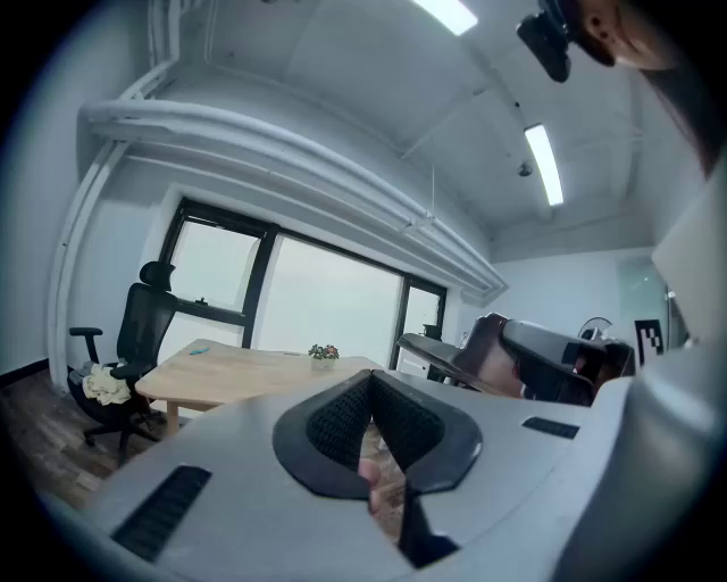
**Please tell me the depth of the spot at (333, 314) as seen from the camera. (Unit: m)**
1.78 meters

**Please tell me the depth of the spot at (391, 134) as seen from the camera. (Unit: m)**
1.62 meters

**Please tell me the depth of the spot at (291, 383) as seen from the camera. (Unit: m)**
0.74 meters

